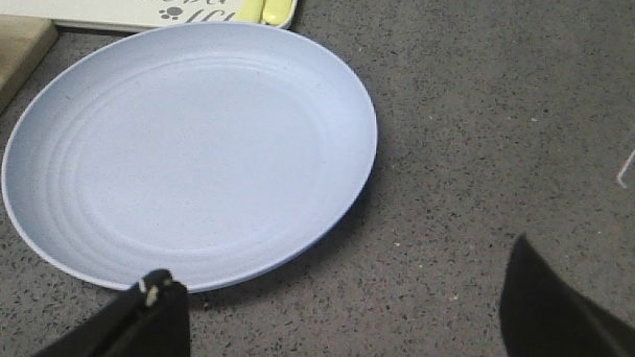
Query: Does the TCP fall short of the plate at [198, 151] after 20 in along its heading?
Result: no
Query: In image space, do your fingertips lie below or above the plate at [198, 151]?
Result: below
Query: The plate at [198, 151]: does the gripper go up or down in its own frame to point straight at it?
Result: down
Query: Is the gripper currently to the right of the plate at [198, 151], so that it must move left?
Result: yes
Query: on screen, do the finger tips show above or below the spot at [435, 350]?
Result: above
